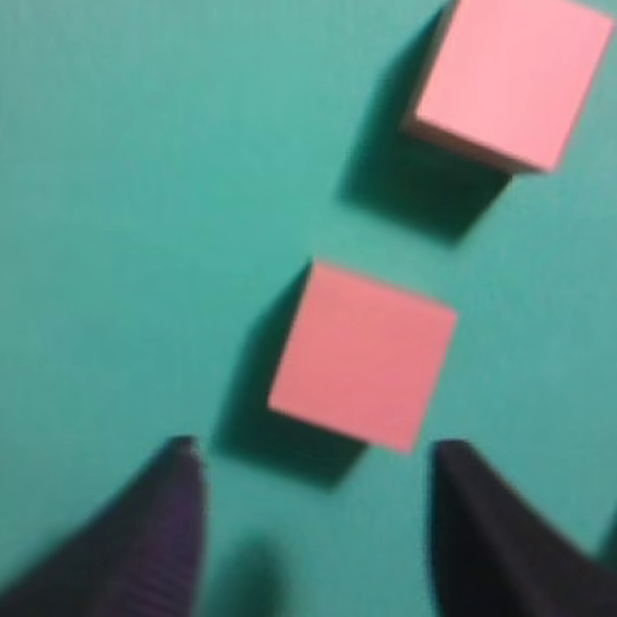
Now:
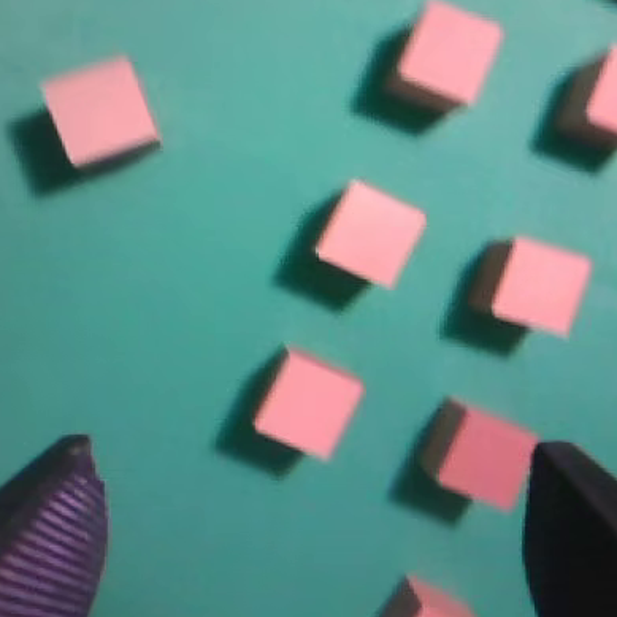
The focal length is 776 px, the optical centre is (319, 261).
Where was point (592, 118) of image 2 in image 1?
out of view
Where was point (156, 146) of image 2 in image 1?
out of view
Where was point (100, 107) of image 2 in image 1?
out of view
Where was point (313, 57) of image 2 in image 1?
out of view
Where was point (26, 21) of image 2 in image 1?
out of view
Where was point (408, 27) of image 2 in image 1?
out of view
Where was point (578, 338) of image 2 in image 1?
out of view
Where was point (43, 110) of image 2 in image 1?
out of view
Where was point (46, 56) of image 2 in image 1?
out of view
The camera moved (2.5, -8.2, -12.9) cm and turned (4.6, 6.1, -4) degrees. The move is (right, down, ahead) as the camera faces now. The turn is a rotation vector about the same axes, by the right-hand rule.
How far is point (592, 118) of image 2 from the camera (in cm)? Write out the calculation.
Match in image 1: out of view, so can't triangulate
Depth ≈ 32.4 cm
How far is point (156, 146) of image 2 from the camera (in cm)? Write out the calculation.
Match in image 1: out of view, so can't triangulate
Depth ≈ 33.9 cm
